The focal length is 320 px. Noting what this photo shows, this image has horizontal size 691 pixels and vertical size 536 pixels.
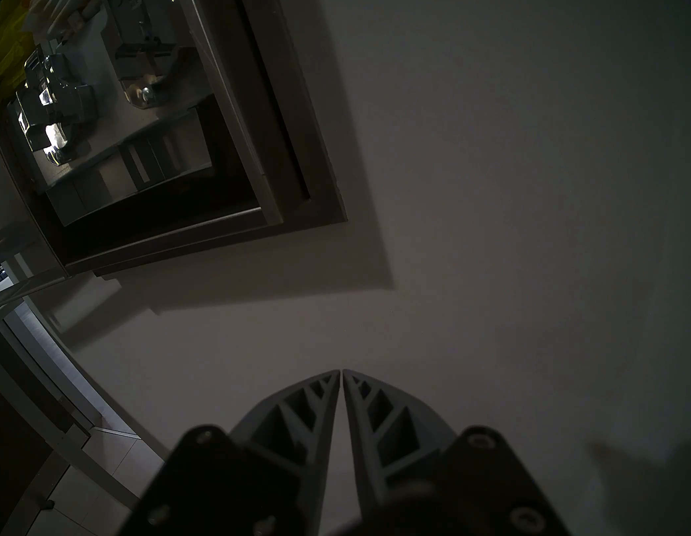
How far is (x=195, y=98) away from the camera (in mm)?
202

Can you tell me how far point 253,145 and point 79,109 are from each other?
0.159m

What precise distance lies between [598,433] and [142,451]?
1.835 metres

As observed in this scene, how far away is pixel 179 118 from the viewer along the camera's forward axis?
212 millimetres

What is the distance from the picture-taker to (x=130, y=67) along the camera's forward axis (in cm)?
16.8

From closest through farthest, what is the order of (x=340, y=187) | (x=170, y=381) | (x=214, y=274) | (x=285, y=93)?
(x=285, y=93), (x=340, y=187), (x=214, y=274), (x=170, y=381)

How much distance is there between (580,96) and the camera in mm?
181

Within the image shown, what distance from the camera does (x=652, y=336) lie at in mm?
240

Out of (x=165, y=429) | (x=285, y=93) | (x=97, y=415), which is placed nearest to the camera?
(x=285, y=93)

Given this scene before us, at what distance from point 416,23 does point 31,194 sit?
1.273 ft

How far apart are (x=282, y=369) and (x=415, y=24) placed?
1.172 feet

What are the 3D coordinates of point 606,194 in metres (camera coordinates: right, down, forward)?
(0.182, -0.053, 0.203)

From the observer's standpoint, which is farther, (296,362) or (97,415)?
(97,415)

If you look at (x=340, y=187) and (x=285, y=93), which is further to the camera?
(x=340, y=187)

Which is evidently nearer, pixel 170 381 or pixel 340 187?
pixel 340 187

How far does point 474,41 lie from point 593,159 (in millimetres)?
109

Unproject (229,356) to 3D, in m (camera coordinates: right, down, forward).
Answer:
(-0.148, 0.112, 0.395)

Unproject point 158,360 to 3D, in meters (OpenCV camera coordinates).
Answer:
(-0.276, 0.134, 0.443)

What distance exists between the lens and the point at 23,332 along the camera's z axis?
4.521ft

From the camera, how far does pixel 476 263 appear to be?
0.254 m

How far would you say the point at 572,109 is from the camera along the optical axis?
18.6cm

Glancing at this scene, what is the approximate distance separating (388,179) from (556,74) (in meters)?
0.129

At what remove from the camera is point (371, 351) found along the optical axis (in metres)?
0.330
